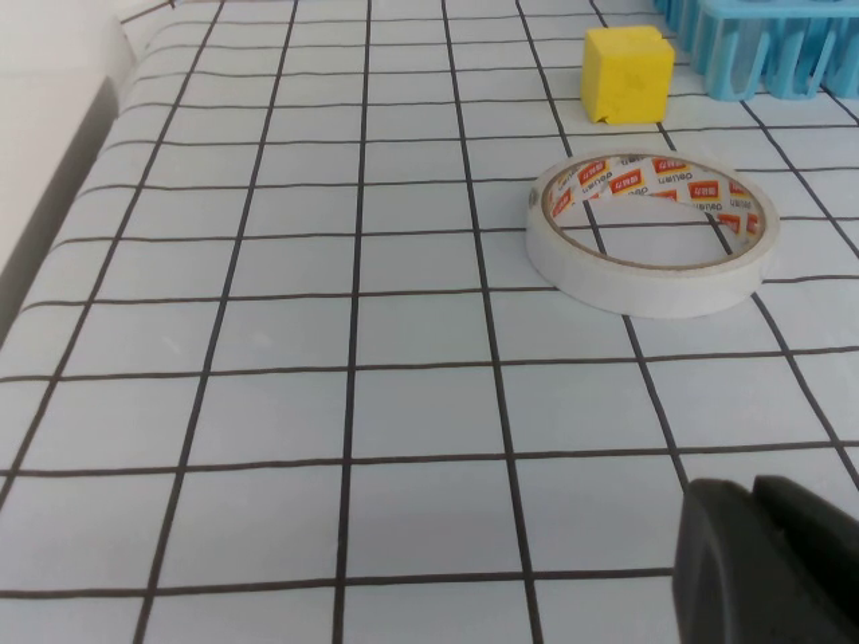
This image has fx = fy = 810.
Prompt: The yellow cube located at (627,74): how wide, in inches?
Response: The yellow cube located at (627,74): about 1.8 in.

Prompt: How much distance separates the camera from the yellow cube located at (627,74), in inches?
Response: The depth is 16.0 in.

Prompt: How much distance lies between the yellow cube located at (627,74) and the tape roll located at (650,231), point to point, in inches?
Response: It's about 4.1 in.

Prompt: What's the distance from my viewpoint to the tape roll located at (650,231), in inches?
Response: Looks like 13.6 in.

